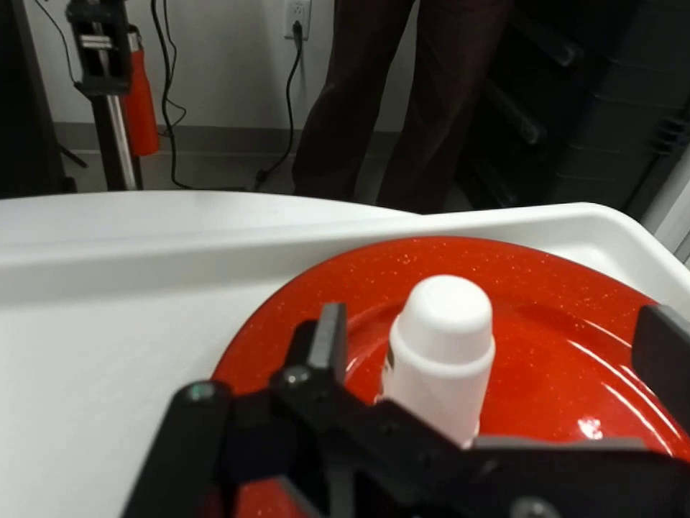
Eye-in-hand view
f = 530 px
[request] From the camera, how far is the surface at <614, 57>? Tell me briefly.
[reply] Approximately 108.0 centimeters.
[request] What's the camera's distance to the surface at <297, 287>? Tell me briefly.
[reply] Depth: 25.2 centimeters.
[request] Distance, the surface at <637, 178> to the surface at <461, 235>? Tell me briefly.
[reply] The distance is about 130.1 centimeters.
[request] Which is closer to where the photo was taken from, the surface at <260, 208> or the surface at <77, 429>? Tell me briefly.
[reply] Should be the surface at <77, 429>.
[request] what is distance of the surface at <637, 178> to the camera
Tell me briefly.
[reply] The depth is 136.3 centimeters.
[request] Estimate depth: the surface at <96, 210>. Tell me briefly.
[reply] Close to 31.1 centimeters.
[request] The surface at <297, 287> and the surface at <260, 208>: distance? Tell me briefly.
[reply] Looks like 9.5 centimeters.
